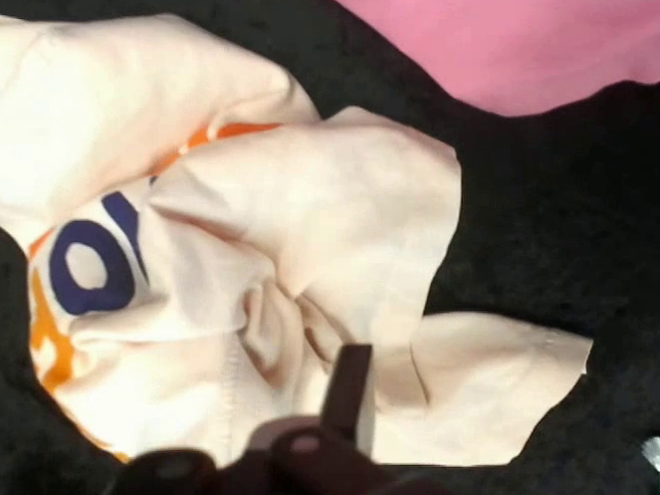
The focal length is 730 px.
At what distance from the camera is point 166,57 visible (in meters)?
0.280

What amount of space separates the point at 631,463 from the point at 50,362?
267 millimetres

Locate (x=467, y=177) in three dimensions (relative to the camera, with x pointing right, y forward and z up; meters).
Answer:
(0.059, 0.310, 0.030)

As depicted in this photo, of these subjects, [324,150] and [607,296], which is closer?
[324,150]

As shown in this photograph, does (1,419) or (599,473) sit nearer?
(599,473)

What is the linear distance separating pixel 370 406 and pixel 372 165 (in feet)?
0.479

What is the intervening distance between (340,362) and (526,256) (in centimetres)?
19.4

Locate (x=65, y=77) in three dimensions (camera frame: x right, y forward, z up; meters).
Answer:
(-0.091, 0.273, 0.059)

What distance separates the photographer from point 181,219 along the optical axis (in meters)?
0.260

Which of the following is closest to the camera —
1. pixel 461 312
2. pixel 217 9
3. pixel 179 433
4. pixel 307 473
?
pixel 307 473

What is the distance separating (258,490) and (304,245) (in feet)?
0.574

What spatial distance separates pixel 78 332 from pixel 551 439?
0.734 feet

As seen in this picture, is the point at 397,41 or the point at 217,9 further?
the point at 217,9

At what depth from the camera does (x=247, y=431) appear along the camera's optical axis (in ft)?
0.852

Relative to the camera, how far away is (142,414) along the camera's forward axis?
26.1cm

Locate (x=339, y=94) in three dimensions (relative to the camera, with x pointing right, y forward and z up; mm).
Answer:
(5, 306, 63)

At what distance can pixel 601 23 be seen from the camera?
242mm

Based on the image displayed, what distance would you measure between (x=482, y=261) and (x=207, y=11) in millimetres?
154

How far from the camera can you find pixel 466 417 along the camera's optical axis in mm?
331

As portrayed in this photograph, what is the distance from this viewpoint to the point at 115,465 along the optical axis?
39.7cm

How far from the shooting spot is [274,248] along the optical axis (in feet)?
0.925

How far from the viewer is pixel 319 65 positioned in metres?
0.304

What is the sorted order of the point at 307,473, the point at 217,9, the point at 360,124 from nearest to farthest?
the point at 307,473
the point at 360,124
the point at 217,9
